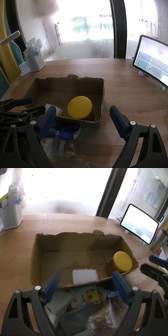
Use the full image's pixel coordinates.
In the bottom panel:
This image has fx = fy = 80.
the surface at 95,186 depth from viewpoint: 16.7 inches
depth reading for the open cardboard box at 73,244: 8.7 inches
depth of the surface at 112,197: 15.8 inches
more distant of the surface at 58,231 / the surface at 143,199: the surface at 143,199
